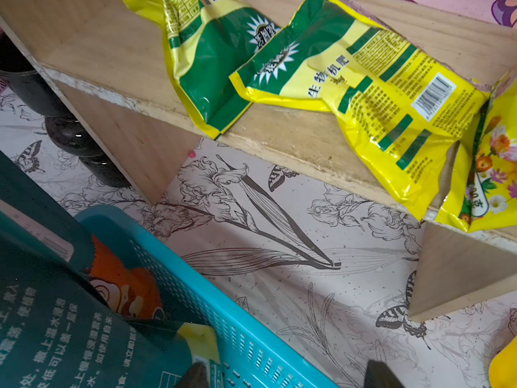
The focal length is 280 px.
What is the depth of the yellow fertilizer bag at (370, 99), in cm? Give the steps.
Physical span ~ 13.9 cm
Edge pixels: (277, 34), (446, 152)
Span in pixels = sqrt((446 - 277)**2 + (152 - 34)**2) = 206 px
Depth = focal length * physical span / span in pixels = 280 * 13.9 / 206 = 18.9 cm
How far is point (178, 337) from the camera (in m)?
0.247
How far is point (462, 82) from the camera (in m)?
0.191
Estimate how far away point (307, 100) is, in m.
0.170
